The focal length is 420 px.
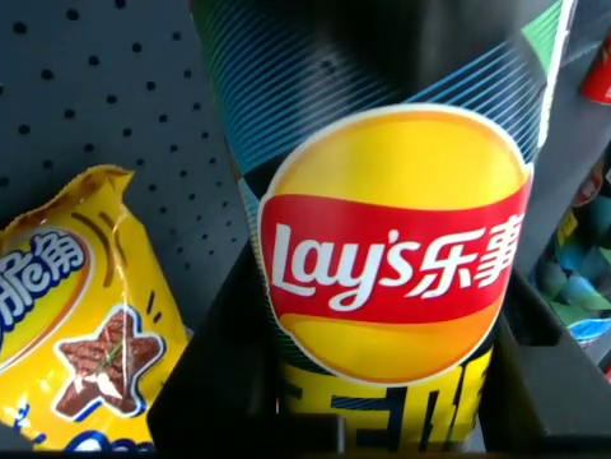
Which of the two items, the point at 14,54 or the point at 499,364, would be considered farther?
the point at 14,54

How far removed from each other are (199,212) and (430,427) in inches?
12.50

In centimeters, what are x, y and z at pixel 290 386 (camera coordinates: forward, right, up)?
(7.5, -0.3, -2.9)

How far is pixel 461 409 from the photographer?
0.239 ft

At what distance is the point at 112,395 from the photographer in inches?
9.16

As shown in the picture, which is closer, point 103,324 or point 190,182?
point 103,324

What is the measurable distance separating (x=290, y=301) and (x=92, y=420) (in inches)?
8.53

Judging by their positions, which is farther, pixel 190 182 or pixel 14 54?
pixel 190 182

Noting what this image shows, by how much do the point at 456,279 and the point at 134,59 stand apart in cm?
26.6

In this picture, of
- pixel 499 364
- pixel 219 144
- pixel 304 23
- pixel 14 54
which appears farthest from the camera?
pixel 219 144

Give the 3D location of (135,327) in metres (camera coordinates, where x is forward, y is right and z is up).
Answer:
(0.249, -0.099, -0.057)

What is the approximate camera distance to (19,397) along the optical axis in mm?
222

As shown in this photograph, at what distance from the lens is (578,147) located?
500mm

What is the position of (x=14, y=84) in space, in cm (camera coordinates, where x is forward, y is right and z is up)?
(23.7, -15.8, 7.9)

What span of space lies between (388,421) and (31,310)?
22.7 cm

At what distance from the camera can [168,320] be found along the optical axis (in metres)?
0.273

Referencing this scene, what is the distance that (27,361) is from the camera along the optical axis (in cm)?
22.5

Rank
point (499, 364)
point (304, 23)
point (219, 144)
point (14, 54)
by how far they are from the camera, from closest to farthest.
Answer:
point (304, 23) → point (499, 364) → point (14, 54) → point (219, 144)

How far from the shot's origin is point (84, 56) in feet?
0.814

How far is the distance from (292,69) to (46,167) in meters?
0.276

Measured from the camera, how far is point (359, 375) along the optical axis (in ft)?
0.219

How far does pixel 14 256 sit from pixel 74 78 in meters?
0.107

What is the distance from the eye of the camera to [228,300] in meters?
0.084
